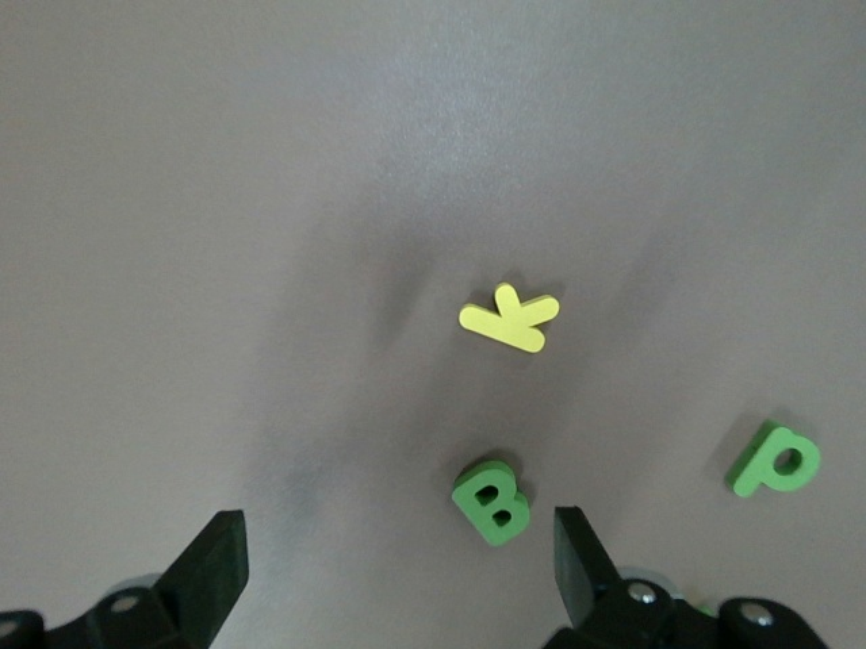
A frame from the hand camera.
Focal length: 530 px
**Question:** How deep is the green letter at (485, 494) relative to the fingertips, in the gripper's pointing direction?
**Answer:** ~1.9 in.

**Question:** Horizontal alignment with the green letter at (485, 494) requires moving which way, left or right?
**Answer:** Right.

